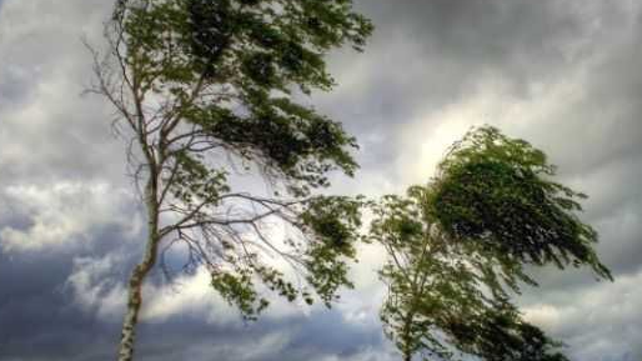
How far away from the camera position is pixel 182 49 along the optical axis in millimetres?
12718

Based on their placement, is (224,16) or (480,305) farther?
(480,305)

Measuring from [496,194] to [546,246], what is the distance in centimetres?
258

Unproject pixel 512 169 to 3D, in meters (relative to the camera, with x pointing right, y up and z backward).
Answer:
(5.84, 0.35, -17.33)

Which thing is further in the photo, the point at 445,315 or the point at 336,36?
the point at 445,315

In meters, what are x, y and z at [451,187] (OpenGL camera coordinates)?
(3.95, -0.22, -17.34)

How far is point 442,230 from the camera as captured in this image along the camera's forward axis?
680 inches

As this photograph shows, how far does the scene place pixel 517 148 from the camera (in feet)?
58.7

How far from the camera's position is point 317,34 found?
13.3m

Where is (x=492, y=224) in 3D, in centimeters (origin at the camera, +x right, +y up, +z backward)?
(507, -128, -1684)

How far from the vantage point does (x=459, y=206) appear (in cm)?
1658

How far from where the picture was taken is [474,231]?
1710 centimetres

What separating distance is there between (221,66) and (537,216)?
1010 centimetres

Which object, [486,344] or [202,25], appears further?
[486,344]

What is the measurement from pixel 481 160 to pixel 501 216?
190 centimetres

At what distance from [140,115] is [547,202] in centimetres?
1187

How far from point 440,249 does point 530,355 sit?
12.8 feet

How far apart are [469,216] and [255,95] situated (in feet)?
24.2

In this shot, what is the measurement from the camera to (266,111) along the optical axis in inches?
502

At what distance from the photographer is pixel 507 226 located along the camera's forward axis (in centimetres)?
1687

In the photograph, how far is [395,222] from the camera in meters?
17.3
